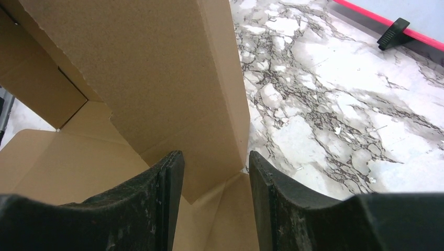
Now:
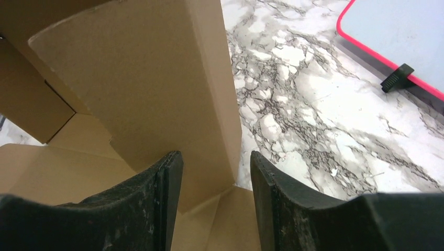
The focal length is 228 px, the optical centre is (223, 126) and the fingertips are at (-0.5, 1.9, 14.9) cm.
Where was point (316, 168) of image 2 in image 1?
[320, 128]
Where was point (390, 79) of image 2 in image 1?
[386, 35]
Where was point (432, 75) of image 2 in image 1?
[428, 26]
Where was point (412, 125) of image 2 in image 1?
[412, 78]
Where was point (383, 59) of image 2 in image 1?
[378, 17]
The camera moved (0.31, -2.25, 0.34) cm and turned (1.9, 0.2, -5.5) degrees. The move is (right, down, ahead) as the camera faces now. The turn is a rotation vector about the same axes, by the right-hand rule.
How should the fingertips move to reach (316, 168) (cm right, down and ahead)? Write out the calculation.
Match in image 1: (320, 128)
Lens distortion: small
Without the rotation = (320, 128) rotated by (-1.9, -0.2, 5.5) degrees = (318, 145)
Shift in y = 145 − 168 = -23 px
Pixels from centre = 145 − 126 = 19 px
Depth = (focal length × move down − pixels from centre × move ahead) ÷ shift = (228 × (-2.25) − 19 × 0.34) ÷ (-23) = (-513 − 6.46) ÷ (-23) = -519.46 ÷ (-23) = 22.6 cm
Right of the camera = (x − centre x) × depth ÷ focal length = (316 − 223) × 22.6 ÷ 228 = 9.2 cm
Down from the camera = (y − centre y) × depth ÷ focal length = (168 − 126) × 22.6 ÷ 228 = 4.2 cm
Offset = (right, down, depth) − fingertips = (9.2, 4.2, 22.6) − (-0.5, 1.9, 14.9) = (9.7, 2.3, 7.7) cm
Between the fingers? no
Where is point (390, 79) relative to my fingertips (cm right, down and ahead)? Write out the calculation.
Match in image 1: (386, 35)
Lens distortion: small
Without the rotation = (386, 35) rotated by (-1.9, -0.2, 5.5) degrees = (390, 60)
Shift in y = 60 − 79 = -19 px
Pixels from centre = 60 − 126 = -66 px
Depth = (focal length × move down − pixels from centre × move ahead) ÷ shift = (228 × (-2.25) − (-66) × 0.34) ÷ (-19) = (-513 − (-22.44)) ÷ (-19) = -490.56 ÷ (-19) = 25.8 cm
Right of the camera ≈ 19.2 cm
Down from the camera ≈ -5.5 cm
Offset = (right, down, depth) − fingertips = (19.2, -5.5, 25.8) − (-0.5, 1.9, 14.9) = (19.7, -7.4, 10.9) cm
Between the fingers? no
